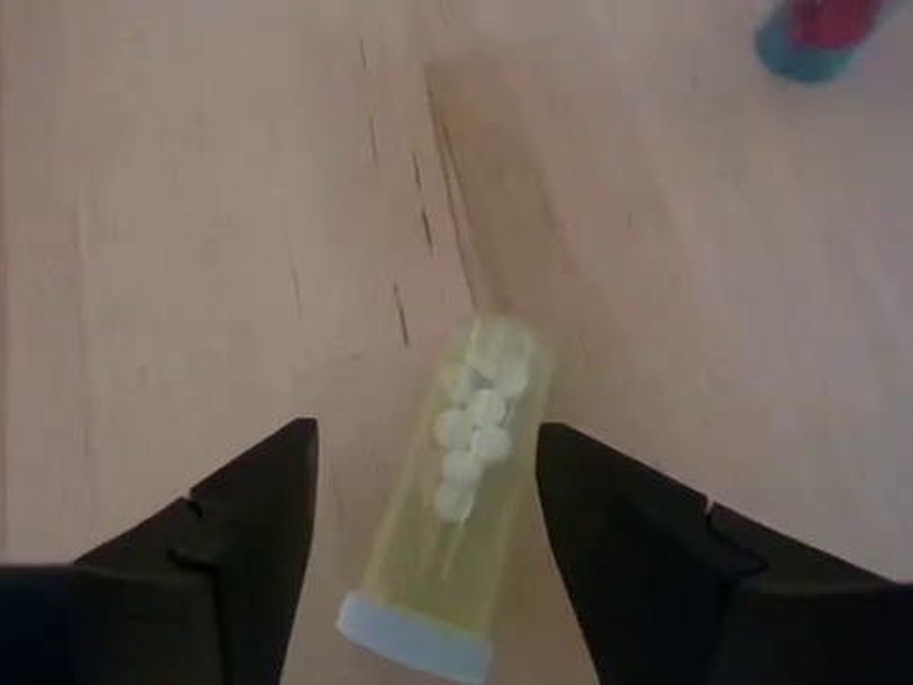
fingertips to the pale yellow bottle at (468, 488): 2 cm
